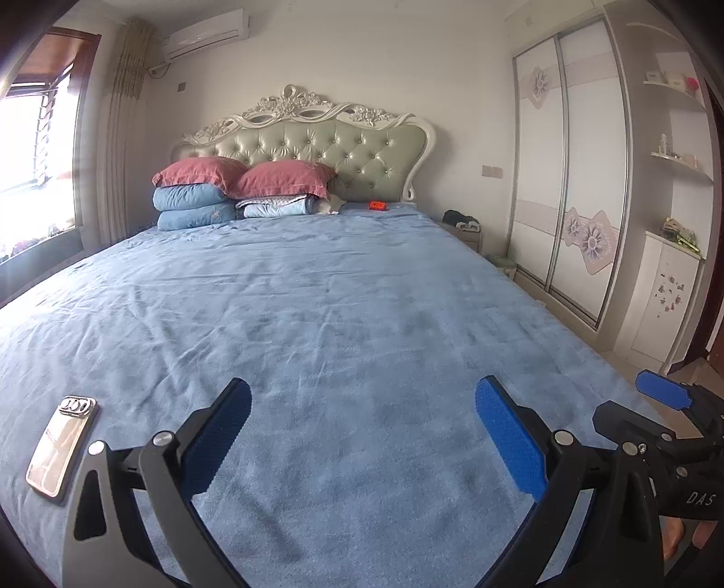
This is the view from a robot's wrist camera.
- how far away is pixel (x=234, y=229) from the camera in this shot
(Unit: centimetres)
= 116.1
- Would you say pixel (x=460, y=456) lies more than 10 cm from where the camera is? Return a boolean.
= true
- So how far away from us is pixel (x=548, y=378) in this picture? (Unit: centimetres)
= 28.2
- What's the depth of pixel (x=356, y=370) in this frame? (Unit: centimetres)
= 30.6
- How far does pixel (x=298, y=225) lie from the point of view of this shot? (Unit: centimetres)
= 119.2
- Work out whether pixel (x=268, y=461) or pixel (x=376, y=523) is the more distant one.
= pixel (x=268, y=461)
